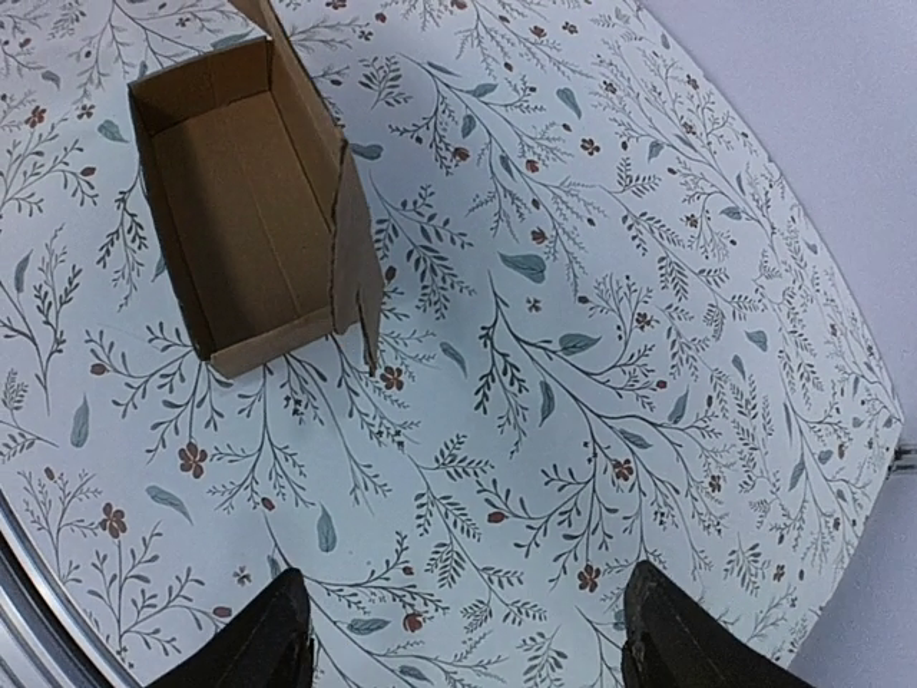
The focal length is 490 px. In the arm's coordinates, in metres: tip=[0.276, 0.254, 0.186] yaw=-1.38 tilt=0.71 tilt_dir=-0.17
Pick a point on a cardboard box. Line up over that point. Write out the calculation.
Cardboard box: pixel (255, 197)
Spot straight below the gripper: (373, 505)
Error right in the image ≈ -0.078 m
Error up in the image ≈ 0.178 m
Image right, in the arm's axes = (cos(yaw), sin(yaw)) = (cos(-1.38), sin(-1.38)) = (0.190, -0.982)
Image up, in the arm's axes = (-sin(yaw), cos(yaw)) = (0.982, 0.190)
Move = error right · image right + error up · image up = -0.078 · (0.190, -0.982) + 0.178 · (0.982, 0.190) = (0.160, 0.110) m
Target = tip + move = (0.276, 0.254) + (0.160, 0.110) = (0.436, 0.364) m
Length of the move = √(0.160² + 0.110²) = 0.194 m
Lined up to begin with (within 0.02 m)? 0.194 ≥ 0.02, so no
